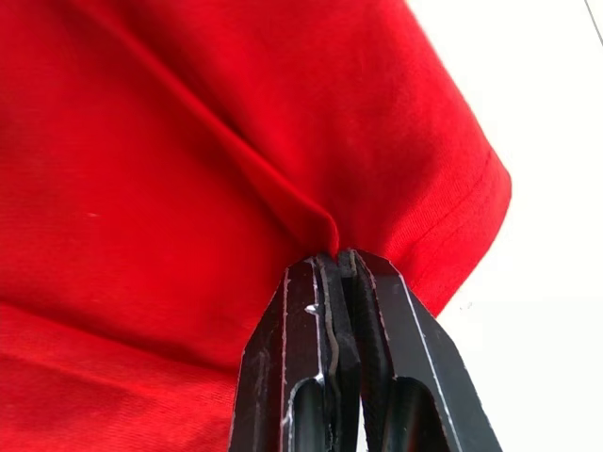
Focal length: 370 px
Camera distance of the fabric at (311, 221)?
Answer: About 3.6 in from the camera.
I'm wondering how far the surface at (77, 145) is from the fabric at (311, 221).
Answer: Roughly 2.2 in in a straight line.
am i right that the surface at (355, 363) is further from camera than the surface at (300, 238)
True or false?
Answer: false
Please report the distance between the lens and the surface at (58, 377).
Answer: Maybe 3.3 in.
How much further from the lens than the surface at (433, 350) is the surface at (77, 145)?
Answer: It's 0.9 in deeper.
